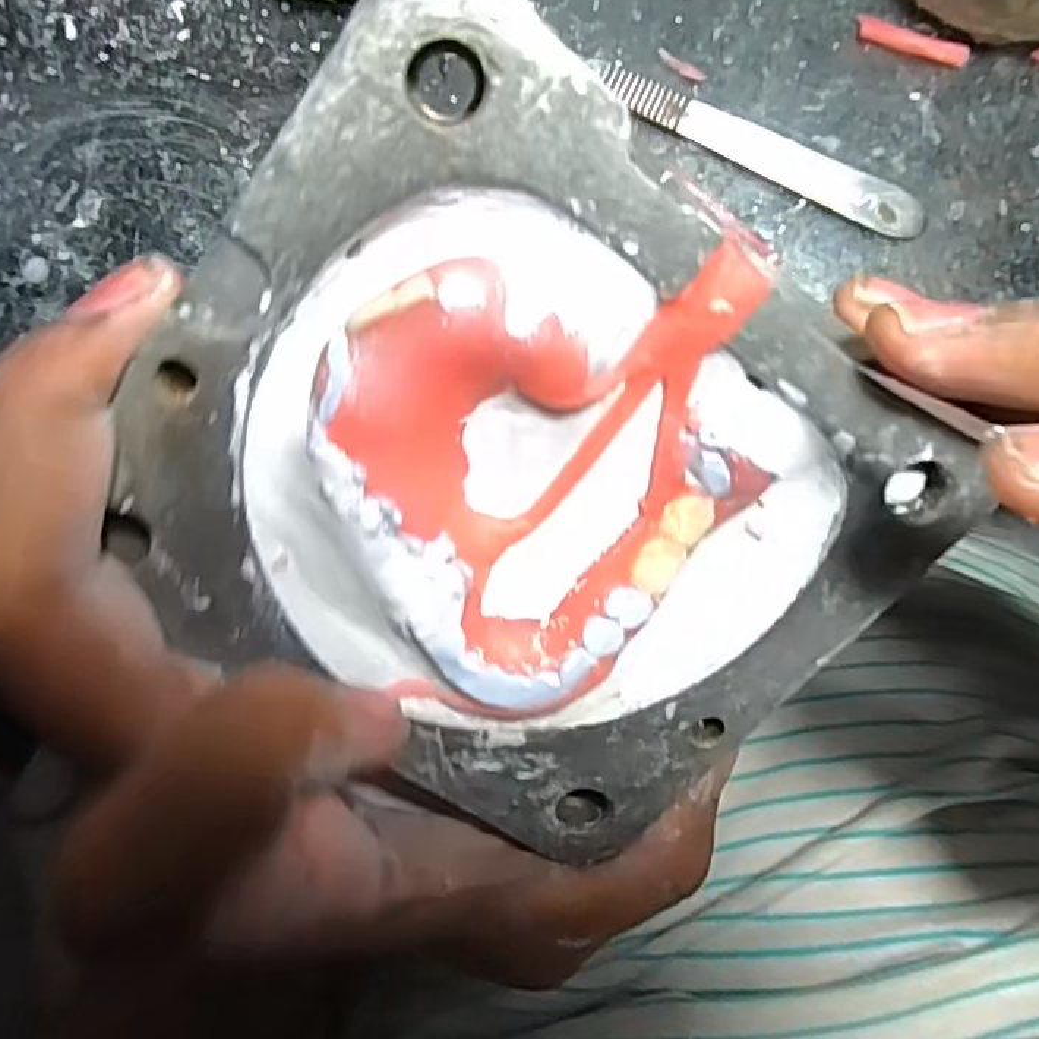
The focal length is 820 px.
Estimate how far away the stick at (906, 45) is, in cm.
21.9
